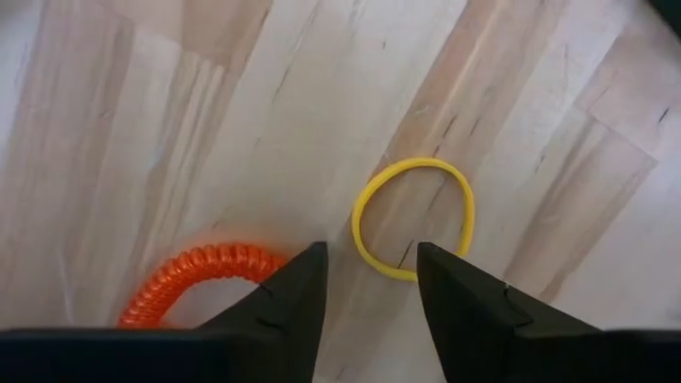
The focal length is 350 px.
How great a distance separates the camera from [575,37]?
0.322 ft

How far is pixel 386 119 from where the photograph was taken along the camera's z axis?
9.7cm

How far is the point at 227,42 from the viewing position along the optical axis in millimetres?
82

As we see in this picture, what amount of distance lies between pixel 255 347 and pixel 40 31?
3.34 inches

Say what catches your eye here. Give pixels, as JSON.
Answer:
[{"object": "thin yellow rubber band", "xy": [413, 217]}, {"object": "orange coiled ring", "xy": [197, 279]}]

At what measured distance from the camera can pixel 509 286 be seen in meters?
0.076

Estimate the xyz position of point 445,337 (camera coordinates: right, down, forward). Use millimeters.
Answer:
(26, 36, 86)

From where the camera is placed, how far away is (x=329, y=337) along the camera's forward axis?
12.1cm

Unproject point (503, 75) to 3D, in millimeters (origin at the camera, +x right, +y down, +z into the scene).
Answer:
(46, -34, 99)

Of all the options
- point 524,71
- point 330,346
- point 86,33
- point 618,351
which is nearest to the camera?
point 618,351

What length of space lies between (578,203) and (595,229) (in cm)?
1.5

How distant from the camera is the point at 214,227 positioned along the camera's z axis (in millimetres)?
99

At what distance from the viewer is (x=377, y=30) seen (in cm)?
8.8

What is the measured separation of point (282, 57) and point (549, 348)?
0.081 m

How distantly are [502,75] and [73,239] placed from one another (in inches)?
5.05

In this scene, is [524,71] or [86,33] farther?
[524,71]

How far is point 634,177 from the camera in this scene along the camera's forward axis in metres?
0.119

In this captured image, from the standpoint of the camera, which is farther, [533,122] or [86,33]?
[533,122]
